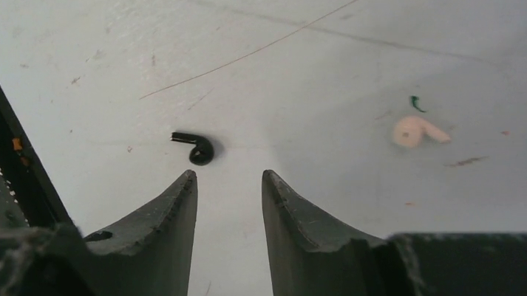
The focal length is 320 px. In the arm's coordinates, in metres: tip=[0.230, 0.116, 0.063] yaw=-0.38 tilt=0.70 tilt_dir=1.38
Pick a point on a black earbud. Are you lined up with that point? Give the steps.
Black earbud: at (202, 153)
Going straight down, the gripper lands at: (243, 148)
Gap right in the image ≈ -0.026 m
Gap up in the image ≈ -0.003 m
Image right, in the arm's axes = (cos(yaw), sin(yaw)) = (cos(-0.38), sin(-0.38)) = (0.929, -0.371)
Image up, in the arm's axes = (-sin(yaw), cos(yaw)) = (0.371, 0.929)
Move = gap right · image right + gap up · image up = -0.026 · (0.929, -0.371) + (-0.003) · (0.371, 0.929) = (-0.025, 0.007) m
New position = tip + move = (0.230, 0.116) + (-0.025, 0.007) = (0.205, 0.123) m
Length of the move = √((-0.025)² + 0.007²) = 0.026 m
Lined up (within 0.02 m)? 0.026 ≥ 0.02, so no
